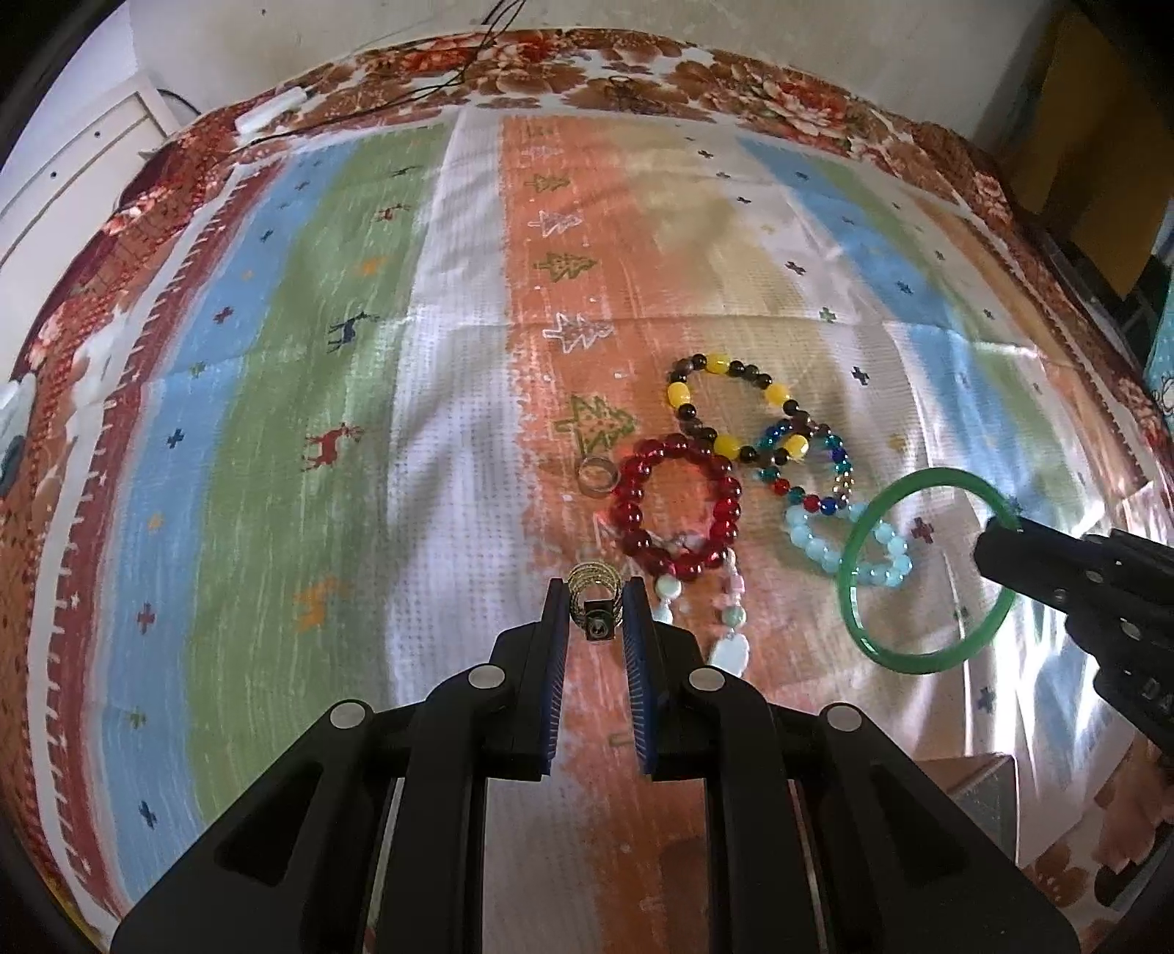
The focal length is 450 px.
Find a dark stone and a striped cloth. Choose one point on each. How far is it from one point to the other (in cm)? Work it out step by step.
Dark stone: at (594, 596), depth ≈ 12.5 cm
Striped cloth: at (330, 439), depth ≈ 20.6 cm
Difference in the image plane ≈ 14.8 cm
Depth difference = 20.6 − 12.5 = 8.1 cm
Straight-line distance = √(difference in the image plane² + depth difference²) = √(14.8² + 8.1²) = 16.9 cm
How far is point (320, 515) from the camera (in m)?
0.187
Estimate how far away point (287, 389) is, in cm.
21.7
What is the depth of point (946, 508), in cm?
22.8
